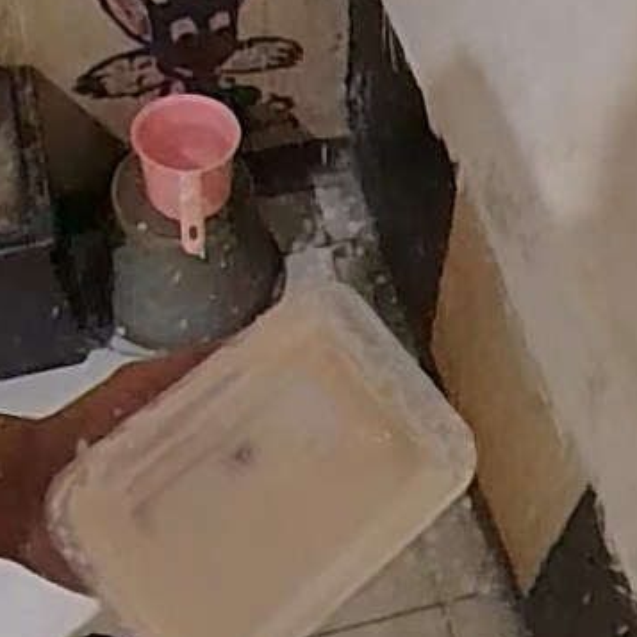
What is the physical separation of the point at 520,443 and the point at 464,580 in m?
0.350

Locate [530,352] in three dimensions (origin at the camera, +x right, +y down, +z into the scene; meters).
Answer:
(0.211, 0.034, 1.070)

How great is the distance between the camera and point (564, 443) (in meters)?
1.062

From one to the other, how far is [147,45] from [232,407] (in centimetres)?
104.1

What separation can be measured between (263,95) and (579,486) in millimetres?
818

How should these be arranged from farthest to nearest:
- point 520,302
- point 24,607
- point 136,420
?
point 24,607
point 520,302
point 136,420

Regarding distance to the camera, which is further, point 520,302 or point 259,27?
point 259,27

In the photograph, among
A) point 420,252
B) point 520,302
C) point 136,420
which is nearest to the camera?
point 136,420

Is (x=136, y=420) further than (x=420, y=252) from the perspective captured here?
No

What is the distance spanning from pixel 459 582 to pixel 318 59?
0.768 metres

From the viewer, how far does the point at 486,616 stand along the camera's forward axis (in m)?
1.417

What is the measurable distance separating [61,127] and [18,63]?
10.9 cm

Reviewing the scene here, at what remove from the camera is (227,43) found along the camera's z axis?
146.4 cm

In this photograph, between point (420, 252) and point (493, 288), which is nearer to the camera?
point (493, 288)

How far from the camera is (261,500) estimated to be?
1.642ft

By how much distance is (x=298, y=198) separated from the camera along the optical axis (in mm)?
1763

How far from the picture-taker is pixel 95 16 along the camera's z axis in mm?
1376

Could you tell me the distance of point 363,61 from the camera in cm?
155.2

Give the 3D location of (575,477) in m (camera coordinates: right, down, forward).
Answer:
(0.252, 0.156, 1.059)

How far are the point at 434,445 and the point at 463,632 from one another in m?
0.980

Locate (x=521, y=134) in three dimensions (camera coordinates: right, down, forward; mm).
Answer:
(176, -159, 926)

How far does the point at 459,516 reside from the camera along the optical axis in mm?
1485

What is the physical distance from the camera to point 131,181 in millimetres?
1481
